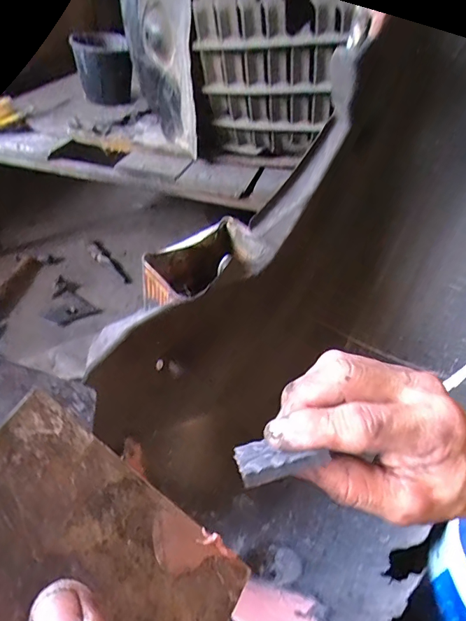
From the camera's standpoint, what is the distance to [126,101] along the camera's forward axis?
0.857 metres

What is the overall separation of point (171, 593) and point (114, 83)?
2.908 feet

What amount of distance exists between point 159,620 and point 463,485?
0.479ft

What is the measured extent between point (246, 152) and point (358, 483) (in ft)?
1.855

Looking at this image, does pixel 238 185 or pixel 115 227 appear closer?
pixel 238 185

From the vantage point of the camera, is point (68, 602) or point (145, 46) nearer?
point (68, 602)

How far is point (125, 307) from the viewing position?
0.791 m

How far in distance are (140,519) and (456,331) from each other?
64.6cm

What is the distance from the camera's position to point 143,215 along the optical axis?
39.40 inches

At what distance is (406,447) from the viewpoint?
7.71 inches

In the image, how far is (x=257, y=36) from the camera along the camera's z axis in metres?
0.532

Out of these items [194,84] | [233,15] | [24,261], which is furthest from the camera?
[24,261]

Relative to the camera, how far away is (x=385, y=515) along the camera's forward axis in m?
0.206

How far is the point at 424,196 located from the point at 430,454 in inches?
21.91

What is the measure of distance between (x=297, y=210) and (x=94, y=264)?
0.498m

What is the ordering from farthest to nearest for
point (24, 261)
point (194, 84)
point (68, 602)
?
point (24, 261), point (194, 84), point (68, 602)

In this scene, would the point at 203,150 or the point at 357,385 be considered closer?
the point at 357,385

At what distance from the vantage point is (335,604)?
0.368m

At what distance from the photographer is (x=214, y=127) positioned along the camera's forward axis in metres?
0.639

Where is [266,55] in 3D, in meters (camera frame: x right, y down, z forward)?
(0.043, -0.326, 0.545)

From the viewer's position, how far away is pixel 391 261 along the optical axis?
2.801 feet

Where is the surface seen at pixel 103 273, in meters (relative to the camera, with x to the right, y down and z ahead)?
(-0.261, -0.074, 0.863)

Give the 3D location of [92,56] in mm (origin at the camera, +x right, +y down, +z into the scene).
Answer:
(-260, -471, 793)
